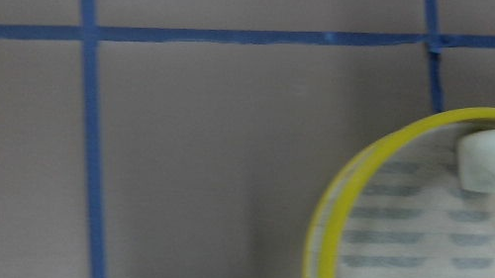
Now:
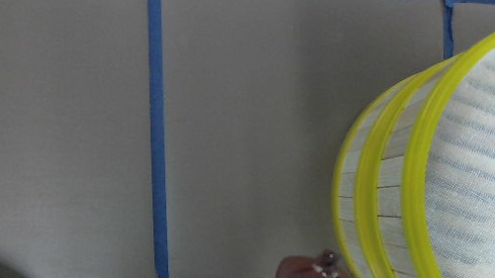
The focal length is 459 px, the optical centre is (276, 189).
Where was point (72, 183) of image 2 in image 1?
[0, 266]
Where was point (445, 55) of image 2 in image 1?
[433, 108]
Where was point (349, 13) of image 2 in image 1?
[316, 62]
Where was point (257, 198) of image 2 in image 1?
[211, 277]
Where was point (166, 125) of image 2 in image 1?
[106, 197]
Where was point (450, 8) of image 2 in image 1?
[436, 54]
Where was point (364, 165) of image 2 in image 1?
[322, 249]
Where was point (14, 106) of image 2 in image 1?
out of view
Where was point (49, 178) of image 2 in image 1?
out of view
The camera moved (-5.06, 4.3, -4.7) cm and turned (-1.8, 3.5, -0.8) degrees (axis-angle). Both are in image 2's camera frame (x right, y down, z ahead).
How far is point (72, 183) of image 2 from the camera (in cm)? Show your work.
In image 1: (0, 266)
Lens distortion: small
Corrected for the turn = (0, 266) rotated by (1.8, -3.5, 0.8) degrees = (-39, 250)
Disparity in x = -39 − 72 = -111 px
Pixels from centre = -39 − 276 = -315 px
Depth = (focal length × move right − pixels from centre × move ahead) ÷ disparity = (459 × (-5.06) − (-315) × (-4.7)) ÷ (-111) = (-2322.54 − 1480.5) ÷ (-111) = -3803.04 ÷ (-111) = 34.3 cm
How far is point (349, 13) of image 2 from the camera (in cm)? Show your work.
In image 1: (316, 62)
Lens distortion: small
Corrected for the turn = (316, 62) rotated by (1.8, -3.5, 0.8) degrees = (290, 47)
Disparity in x = 290 − 349 = -59 px
Pixels from centre = 290 − 276 = 14 px
Depth = (focal length × move right − pixels from centre × move ahead) ÷ disparity = (459 × (-5.06) − 14 × (-4.7)) ÷ (-59) = (-2322.54 − (-65.8)) ÷ (-59) = -2256.74 ÷ (-59) = 38.2 cm
